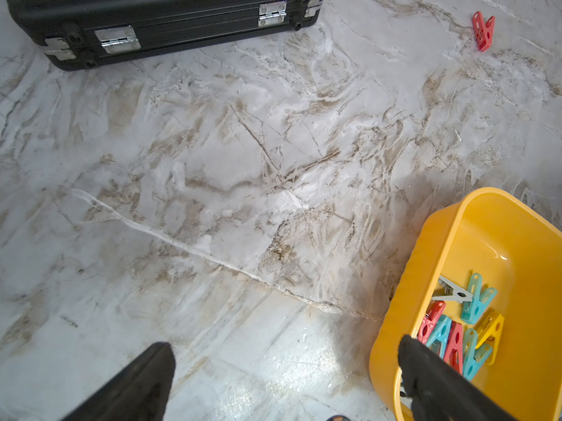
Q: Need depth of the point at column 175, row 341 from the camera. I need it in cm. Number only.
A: 22.6
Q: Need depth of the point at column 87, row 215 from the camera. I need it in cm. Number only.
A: 23.4
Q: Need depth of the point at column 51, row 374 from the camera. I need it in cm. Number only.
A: 20.7
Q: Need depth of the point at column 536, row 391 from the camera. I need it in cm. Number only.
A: 22.7
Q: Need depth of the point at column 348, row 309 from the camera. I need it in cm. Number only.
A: 25.7
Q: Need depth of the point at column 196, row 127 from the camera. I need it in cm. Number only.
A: 26.6
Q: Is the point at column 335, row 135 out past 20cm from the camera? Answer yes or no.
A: Yes
